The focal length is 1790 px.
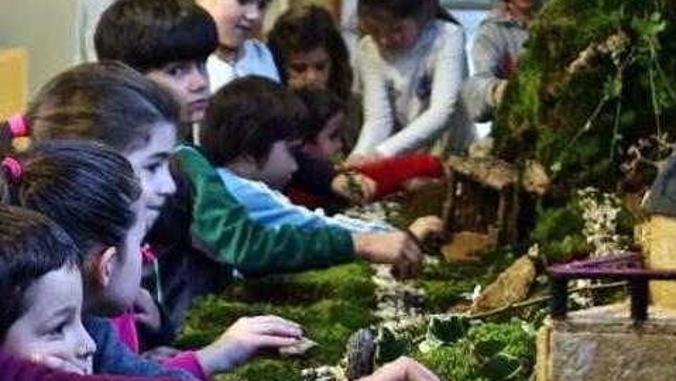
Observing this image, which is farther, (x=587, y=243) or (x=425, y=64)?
(x=425, y=64)

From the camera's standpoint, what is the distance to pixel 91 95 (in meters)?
3.11

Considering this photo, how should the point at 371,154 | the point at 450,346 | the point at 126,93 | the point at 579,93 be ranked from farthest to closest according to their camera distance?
the point at 371,154, the point at 579,93, the point at 126,93, the point at 450,346

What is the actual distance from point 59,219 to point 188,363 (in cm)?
30

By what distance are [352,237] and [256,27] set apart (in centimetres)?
155

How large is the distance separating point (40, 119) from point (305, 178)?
1.56m

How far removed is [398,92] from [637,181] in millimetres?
2578

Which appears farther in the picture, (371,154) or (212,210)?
(371,154)

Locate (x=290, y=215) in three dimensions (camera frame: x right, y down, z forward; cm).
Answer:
(-10, 5, 378)

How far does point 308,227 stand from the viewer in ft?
12.2

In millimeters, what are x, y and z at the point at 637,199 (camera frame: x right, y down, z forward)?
(552, 17, 3338)

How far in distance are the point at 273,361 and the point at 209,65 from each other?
232 cm

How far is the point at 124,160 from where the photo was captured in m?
2.72

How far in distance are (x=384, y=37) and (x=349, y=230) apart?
7.56 ft

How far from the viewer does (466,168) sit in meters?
3.96

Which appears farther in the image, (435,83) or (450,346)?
(435,83)

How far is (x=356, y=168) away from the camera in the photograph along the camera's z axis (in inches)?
188

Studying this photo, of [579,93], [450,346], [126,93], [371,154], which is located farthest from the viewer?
[371,154]

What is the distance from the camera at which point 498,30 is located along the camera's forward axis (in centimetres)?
600

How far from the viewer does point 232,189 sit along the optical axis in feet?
12.5

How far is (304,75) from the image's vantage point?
5.89 m

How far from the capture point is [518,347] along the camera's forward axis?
2.29m

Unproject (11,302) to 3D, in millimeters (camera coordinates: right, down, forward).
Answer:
(-413, 142, 2250)
